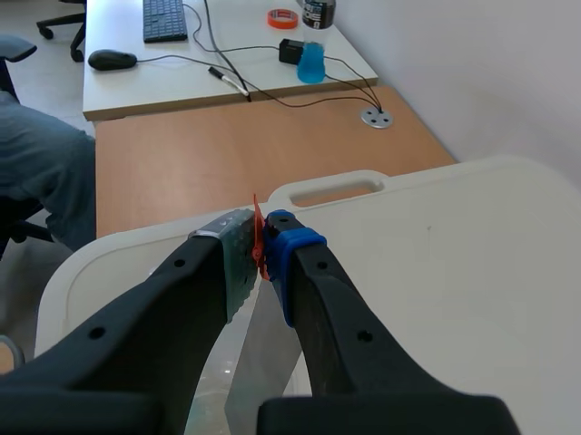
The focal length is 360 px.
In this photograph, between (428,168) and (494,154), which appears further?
(428,168)

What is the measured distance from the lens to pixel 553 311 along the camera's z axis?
296 millimetres

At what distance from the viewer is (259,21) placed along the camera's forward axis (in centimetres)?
102.6

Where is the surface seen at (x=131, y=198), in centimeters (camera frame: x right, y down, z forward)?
(-28.4, -3.0, 61.0)

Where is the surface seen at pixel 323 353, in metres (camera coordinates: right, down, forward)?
(0.006, 0.028, 0.073)

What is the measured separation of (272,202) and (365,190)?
107 mm

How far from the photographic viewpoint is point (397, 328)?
278 millimetres

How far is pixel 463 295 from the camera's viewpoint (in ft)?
0.984

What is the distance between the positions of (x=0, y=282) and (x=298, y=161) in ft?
3.925

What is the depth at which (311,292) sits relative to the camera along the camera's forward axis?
0.083 m

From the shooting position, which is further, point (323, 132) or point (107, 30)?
point (107, 30)

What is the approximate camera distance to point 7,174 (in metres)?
0.864

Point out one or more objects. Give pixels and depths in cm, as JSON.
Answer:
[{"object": "orange handle", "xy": [259, 237], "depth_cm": 12.8}, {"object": "keyboard", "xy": [166, 18], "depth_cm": 96.7}]

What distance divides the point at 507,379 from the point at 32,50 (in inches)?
51.64

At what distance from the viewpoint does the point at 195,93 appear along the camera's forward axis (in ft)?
2.588

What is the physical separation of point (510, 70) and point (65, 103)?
1.957 m

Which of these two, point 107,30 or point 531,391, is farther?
point 107,30

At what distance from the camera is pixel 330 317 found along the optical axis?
71 mm
